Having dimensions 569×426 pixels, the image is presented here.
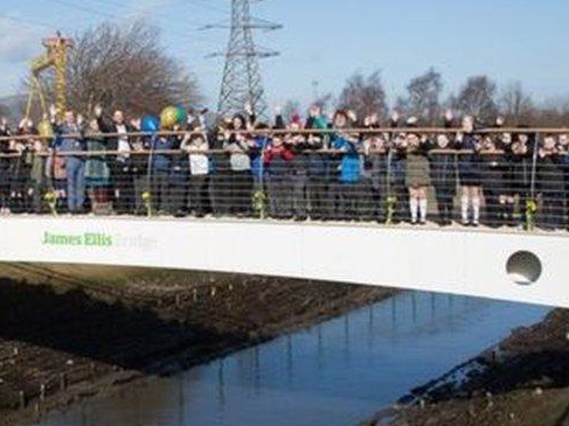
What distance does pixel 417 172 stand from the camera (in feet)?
48.0

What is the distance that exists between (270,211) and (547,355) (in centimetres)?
888

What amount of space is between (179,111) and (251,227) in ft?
15.1

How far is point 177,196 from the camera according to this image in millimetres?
16204

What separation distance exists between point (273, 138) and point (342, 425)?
6660mm

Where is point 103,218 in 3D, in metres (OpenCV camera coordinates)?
(-2.71, 0.09, 16.08)

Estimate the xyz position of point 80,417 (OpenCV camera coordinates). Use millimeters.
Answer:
(-3870, 3874, 20380)

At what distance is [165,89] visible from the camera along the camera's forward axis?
197 ft

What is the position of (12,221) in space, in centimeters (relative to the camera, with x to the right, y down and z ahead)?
(-432, 13, 1695)

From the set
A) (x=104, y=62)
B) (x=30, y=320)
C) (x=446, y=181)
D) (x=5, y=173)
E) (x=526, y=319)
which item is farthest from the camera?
(x=104, y=62)

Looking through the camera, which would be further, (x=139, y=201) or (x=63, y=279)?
(x=63, y=279)

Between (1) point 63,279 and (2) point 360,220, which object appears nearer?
(2) point 360,220

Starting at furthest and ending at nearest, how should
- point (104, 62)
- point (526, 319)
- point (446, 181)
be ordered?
point (104, 62), point (526, 319), point (446, 181)

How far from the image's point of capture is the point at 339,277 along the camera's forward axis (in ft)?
47.5

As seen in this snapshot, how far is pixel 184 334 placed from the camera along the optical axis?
26.6m

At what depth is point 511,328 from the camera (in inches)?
1173

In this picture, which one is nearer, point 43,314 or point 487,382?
point 487,382

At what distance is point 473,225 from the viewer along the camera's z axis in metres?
13.8

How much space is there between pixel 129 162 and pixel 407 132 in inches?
180

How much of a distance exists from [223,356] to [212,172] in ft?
34.6

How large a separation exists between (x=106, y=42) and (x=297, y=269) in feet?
149

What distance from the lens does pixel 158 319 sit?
2724 cm

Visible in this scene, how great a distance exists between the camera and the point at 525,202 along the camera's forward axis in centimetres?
1385
